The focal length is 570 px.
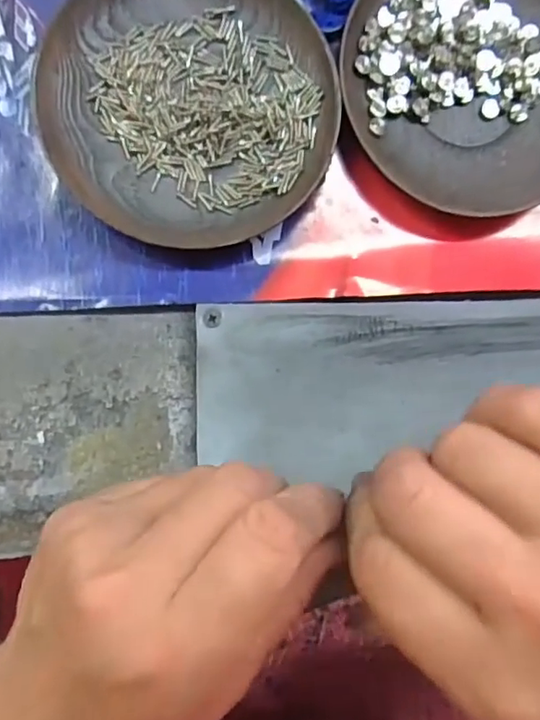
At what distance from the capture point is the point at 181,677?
134 millimetres

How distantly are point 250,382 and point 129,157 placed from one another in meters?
0.103

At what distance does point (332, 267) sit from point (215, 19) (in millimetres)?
113

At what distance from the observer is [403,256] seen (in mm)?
248

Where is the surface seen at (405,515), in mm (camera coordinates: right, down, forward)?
(34, 38, 139)

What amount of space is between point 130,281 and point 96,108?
2.77 inches

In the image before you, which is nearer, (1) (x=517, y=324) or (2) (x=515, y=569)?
(2) (x=515, y=569)

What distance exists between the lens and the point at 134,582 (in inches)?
5.68

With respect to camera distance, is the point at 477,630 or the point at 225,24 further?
the point at 225,24

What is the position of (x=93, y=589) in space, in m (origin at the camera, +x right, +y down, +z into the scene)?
(-0.043, 0.057, 0.144)

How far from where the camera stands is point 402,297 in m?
0.244

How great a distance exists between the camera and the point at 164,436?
24.5 cm

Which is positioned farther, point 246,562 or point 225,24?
point 225,24

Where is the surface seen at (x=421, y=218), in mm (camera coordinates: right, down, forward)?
(66, -61, 245)

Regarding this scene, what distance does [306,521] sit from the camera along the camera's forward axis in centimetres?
15.4

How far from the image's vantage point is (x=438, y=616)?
132 millimetres

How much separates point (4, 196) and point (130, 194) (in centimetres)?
5.2

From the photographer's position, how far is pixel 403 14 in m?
0.241

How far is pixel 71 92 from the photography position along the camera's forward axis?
23.7 centimetres

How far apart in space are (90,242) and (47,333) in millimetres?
42

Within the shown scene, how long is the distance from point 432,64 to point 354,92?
3.6 cm
